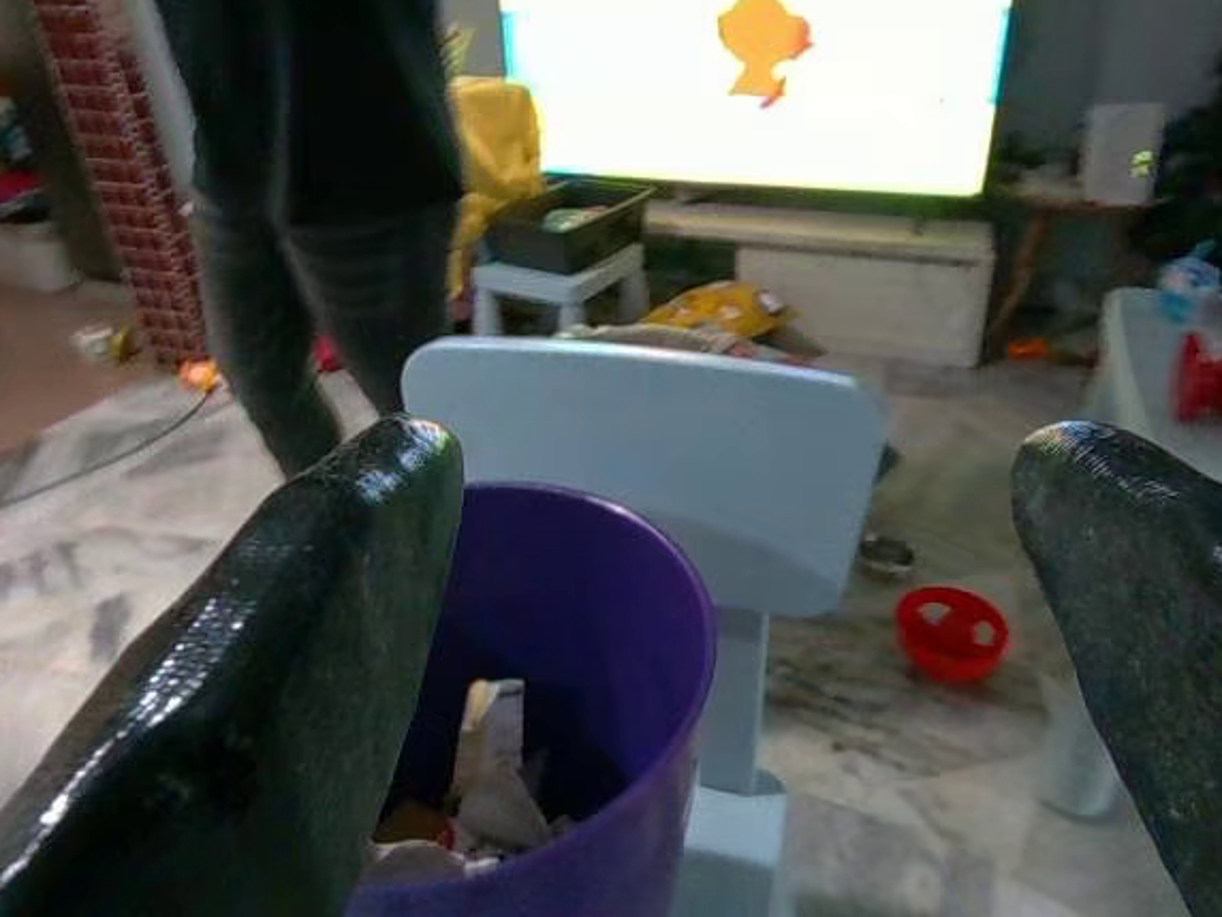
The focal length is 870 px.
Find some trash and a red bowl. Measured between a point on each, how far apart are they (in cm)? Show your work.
Trash: pixel (481, 781), depth ≈ 56.5 cm
Red bowl: pixel (951, 629), depth ≈ 120.8 cm
Offset in the image plane ≈ 52.5 cm
Depth offset = 120.8 - 56.5 = 64.3 cm
Total distance = √(offset in the image plane² + depth offset²) = √(52.5² + 64.3²) = 83.0 cm
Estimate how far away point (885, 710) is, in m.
1.130
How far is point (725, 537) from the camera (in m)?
0.641
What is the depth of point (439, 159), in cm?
89.5
